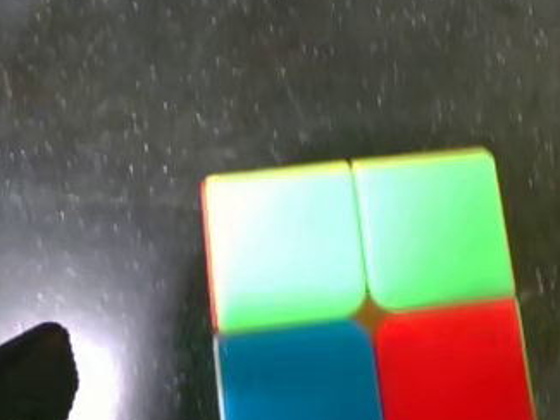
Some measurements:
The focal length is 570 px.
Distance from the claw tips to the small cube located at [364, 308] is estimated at 0.015 m.
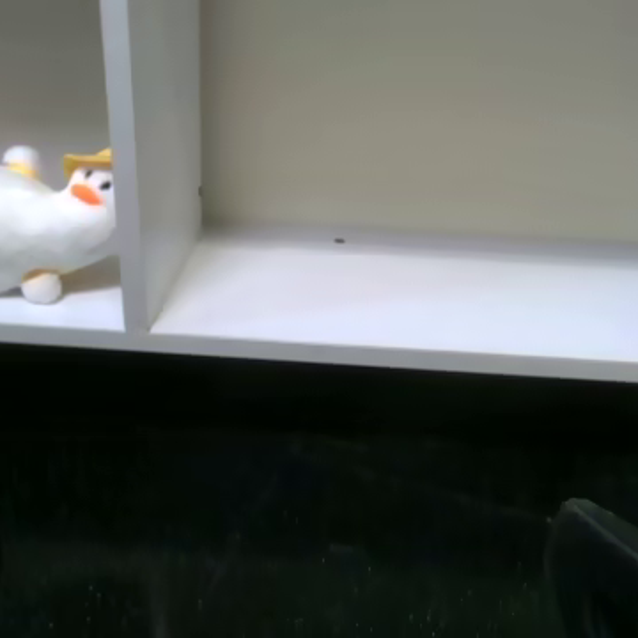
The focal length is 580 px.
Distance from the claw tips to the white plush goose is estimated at 0.265 m.
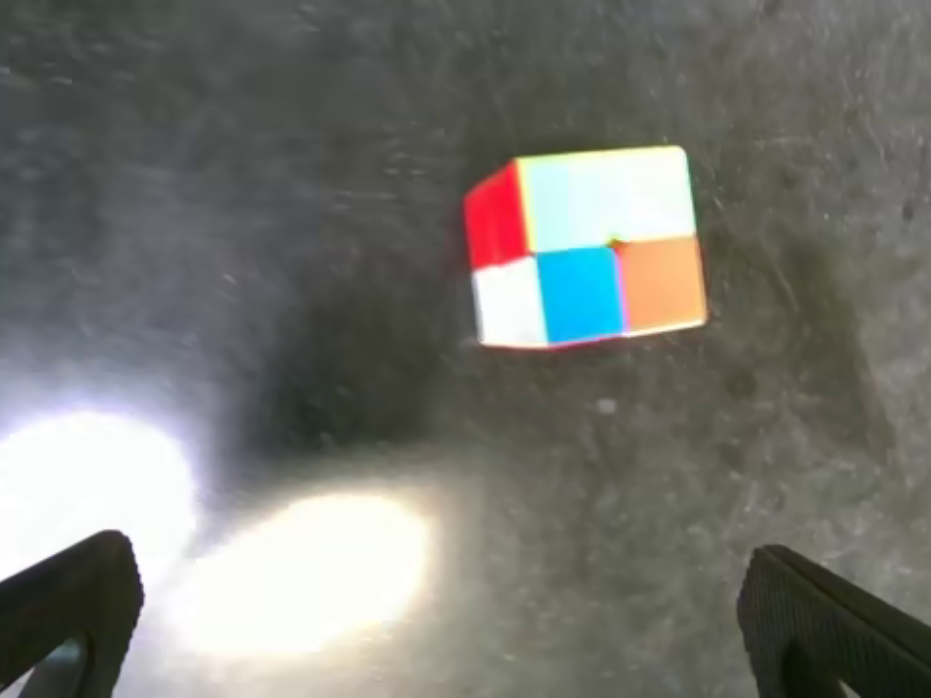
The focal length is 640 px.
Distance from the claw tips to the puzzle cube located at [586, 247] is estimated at 0.096 m.
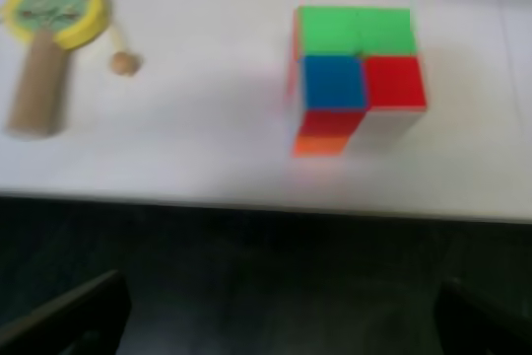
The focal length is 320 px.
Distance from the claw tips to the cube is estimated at 0.077 m.
